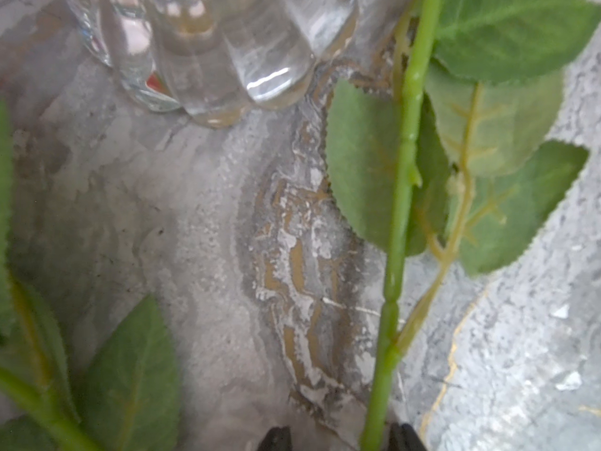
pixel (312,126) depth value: 9.8 cm.
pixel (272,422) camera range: 9.4 cm.
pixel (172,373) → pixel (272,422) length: 3.3 cm.
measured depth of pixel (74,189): 11.1 cm.
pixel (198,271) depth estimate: 10.2 cm.
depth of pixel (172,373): 9.8 cm.
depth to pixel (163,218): 10.5 cm.
